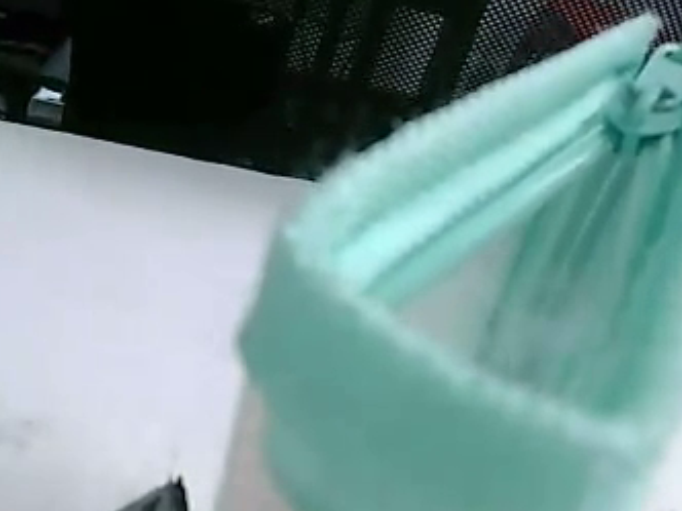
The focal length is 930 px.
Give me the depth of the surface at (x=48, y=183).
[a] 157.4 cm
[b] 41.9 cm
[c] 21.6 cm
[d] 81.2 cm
[b] 41.9 cm
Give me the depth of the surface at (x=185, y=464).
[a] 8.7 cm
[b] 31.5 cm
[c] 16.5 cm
[b] 31.5 cm
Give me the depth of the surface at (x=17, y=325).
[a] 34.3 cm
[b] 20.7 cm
[a] 34.3 cm
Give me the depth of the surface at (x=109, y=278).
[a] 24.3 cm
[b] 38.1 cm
[b] 38.1 cm
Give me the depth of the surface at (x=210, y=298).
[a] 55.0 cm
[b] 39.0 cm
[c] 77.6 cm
[b] 39.0 cm
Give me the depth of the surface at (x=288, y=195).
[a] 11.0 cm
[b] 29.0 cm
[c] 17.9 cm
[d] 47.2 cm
[d] 47.2 cm
